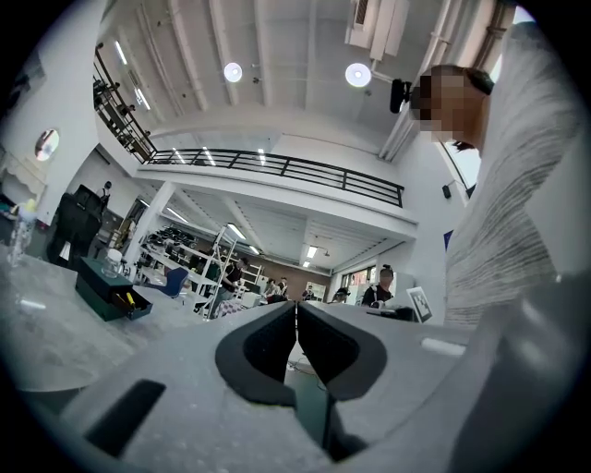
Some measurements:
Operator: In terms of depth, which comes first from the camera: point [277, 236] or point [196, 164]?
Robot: point [196, 164]
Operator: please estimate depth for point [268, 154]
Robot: 3.07 m
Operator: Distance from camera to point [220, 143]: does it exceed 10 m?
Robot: nope
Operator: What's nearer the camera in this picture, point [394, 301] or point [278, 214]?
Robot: point [394, 301]
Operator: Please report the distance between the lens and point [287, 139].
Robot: 3.54 m
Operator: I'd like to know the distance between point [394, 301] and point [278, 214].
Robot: 3.42 m
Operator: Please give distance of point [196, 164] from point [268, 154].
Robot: 2.06 m
